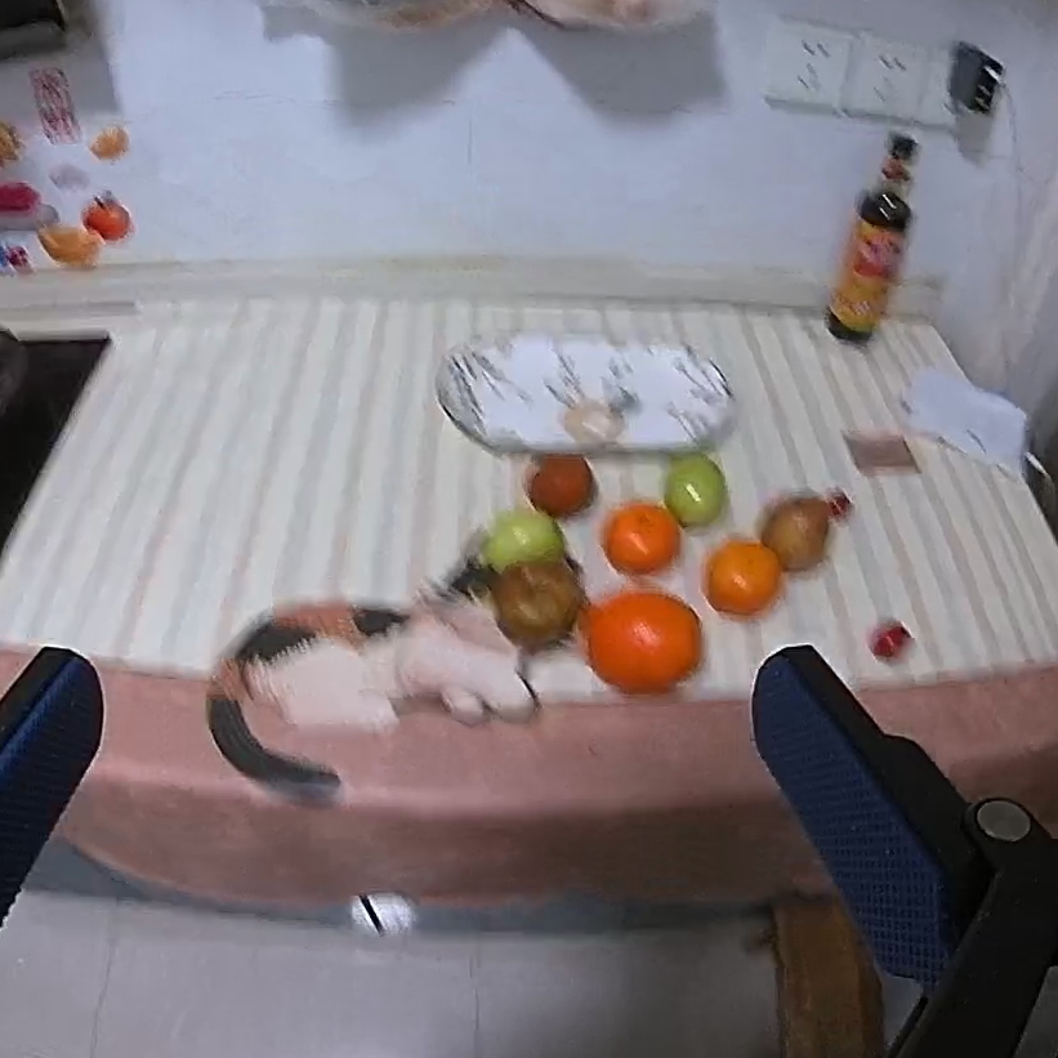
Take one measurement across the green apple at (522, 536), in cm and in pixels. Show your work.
Real size ≈ 5.9 cm
Endpoints: (484, 543), (561, 530)
Size in pixels = √((561 − 484)² + (543 − 530)²) = 78 px
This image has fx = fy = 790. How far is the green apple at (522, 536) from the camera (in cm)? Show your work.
Distance from the camera = focal length × real size ÷ size in pixels = 790 × 5.9 ÷ 78 = 59.8 cm
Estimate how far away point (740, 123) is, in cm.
70.7
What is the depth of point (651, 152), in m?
0.739
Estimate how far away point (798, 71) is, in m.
0.657
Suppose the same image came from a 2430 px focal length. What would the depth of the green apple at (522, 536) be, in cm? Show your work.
Distance from the camera = focal length × real size ÷ size in pixels = 2430 × 5.9 ÷ 78 = 183.8 cm
